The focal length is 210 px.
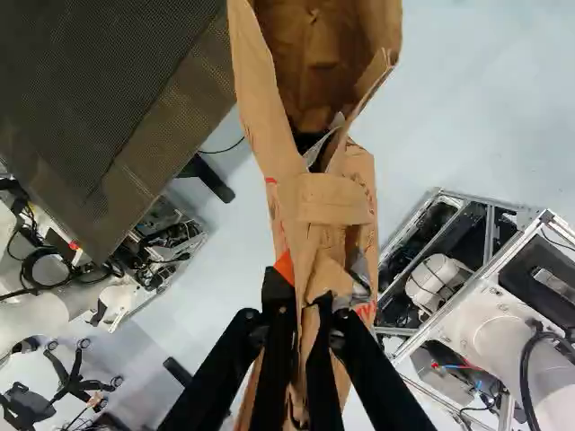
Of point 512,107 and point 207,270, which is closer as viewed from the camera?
point 512,107

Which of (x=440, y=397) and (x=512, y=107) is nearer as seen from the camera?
(x=440, y=397)

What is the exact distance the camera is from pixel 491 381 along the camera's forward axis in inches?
22.75

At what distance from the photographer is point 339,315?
126 millimetres

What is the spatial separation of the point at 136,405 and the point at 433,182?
256.5 centimetres

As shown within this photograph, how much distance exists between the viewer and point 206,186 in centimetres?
112.6

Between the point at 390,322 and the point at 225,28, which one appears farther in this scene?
the point at 390,322

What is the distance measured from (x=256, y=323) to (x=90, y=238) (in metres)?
0.639

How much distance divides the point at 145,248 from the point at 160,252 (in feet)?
0.169

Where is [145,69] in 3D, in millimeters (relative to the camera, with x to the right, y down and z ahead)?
(-288, -296, 402)

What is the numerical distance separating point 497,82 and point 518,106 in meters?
0.136

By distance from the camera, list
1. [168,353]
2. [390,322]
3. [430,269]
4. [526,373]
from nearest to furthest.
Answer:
[526,373] < [430,269] < [390,322] < [168,353]

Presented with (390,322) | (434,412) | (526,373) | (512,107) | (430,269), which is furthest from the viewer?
(434,412)

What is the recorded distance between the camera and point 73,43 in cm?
40.6

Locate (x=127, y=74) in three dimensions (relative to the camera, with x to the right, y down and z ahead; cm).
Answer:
(-33.2, -29.2, 41.0)

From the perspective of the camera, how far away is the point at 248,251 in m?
1.183

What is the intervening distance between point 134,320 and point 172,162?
1.501m

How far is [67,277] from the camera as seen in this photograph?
695 millimetres

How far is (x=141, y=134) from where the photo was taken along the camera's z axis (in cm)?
43.7

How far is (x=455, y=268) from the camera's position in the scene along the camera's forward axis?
1.905 feet

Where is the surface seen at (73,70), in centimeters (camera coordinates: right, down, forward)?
(-46.1, -31.7, 42.0)

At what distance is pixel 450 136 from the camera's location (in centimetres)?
91.4

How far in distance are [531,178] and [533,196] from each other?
81 mm
